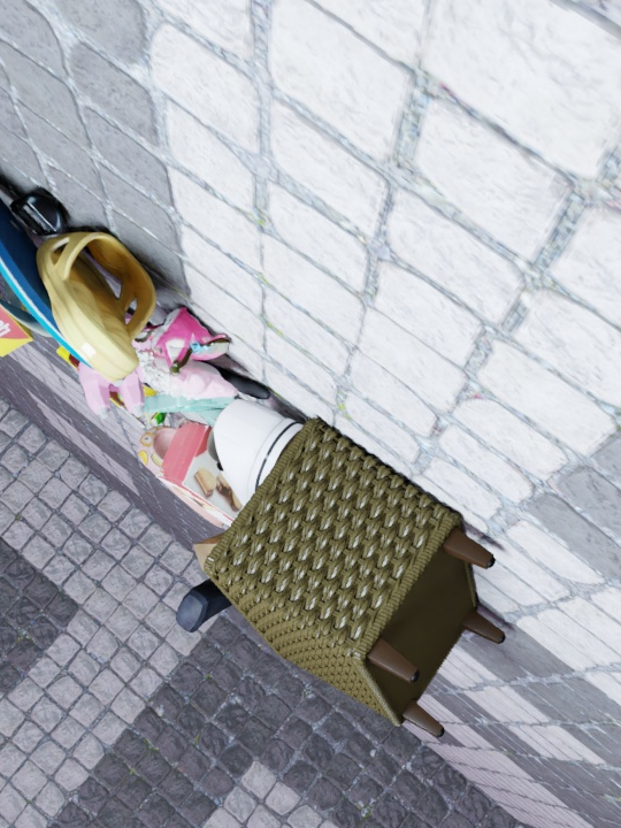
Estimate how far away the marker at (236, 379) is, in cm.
106.0
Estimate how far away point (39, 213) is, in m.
1.036
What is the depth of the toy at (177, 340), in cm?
98.8
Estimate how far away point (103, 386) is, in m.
1.324
